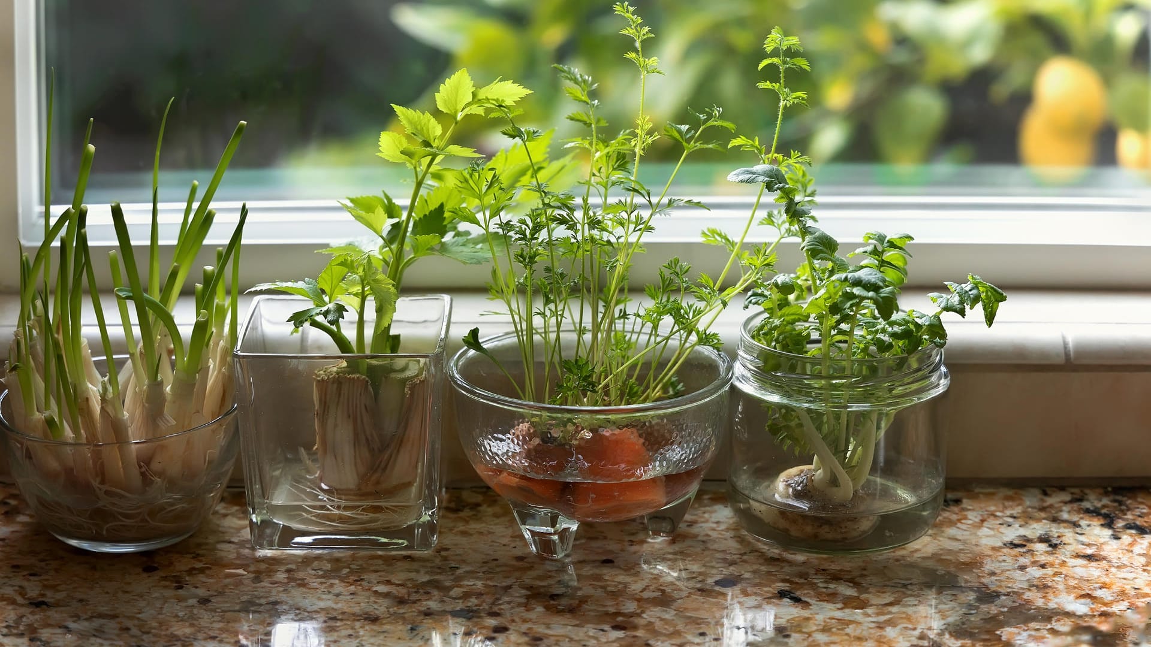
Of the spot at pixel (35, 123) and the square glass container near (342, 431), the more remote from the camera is the spot at pixel (35, 123).
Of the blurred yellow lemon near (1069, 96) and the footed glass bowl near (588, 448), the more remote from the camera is the blurred yellow lemon.
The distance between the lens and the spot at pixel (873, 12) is 40 inches.
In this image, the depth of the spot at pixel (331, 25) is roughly 39 inches.
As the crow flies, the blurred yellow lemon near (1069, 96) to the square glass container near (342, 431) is 21 inches.
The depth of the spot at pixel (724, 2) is 40 inches.
